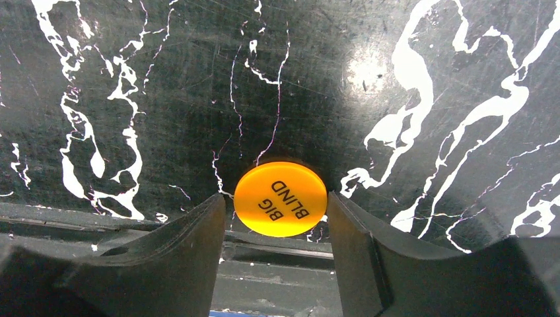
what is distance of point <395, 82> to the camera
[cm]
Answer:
Depth: 11.8 centimetres.
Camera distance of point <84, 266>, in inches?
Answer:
Around 1.6 inches.
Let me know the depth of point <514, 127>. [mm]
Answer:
Depth: 130 millimetres.
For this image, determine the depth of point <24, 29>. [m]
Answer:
0.106 metres from the camera.
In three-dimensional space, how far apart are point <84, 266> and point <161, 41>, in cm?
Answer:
Approximately 9.3 centimetres.
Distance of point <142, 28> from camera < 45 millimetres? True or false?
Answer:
false
